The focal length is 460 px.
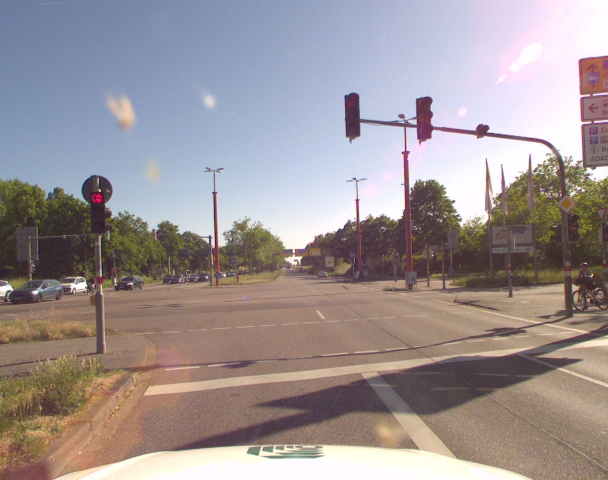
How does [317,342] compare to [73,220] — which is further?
[73,220]

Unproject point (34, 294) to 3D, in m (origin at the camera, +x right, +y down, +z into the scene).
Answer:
(-17.48, 3.50, 28.87)

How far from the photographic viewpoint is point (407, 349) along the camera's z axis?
880cm

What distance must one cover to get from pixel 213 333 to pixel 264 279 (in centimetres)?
4871

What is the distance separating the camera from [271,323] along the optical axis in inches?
534

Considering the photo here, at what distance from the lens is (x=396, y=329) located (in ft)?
39.1

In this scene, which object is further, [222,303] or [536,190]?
[536,190]

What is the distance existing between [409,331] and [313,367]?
199 inches

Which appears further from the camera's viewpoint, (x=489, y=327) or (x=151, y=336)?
(x=489, y=327)

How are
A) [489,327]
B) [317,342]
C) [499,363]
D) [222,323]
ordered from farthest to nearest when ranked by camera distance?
[222,323]
[489,327]
[317,342]
[499,363]

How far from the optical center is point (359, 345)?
30.3ft

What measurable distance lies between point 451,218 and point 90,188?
6746cm

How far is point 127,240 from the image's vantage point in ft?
257

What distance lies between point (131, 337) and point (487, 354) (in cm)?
795

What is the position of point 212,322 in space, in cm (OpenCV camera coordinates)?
(-284, 252, 1398)

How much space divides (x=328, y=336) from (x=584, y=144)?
8.46 m

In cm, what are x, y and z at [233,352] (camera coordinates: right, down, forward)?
(-136, 213, 867)

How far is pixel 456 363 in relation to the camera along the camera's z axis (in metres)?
7.40

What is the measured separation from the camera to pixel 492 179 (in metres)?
38.8

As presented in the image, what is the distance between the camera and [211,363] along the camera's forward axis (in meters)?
7.64

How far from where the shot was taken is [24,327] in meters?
11.6

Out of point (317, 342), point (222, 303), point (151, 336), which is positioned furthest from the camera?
point (222, 303)

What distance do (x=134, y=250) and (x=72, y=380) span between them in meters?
77.8
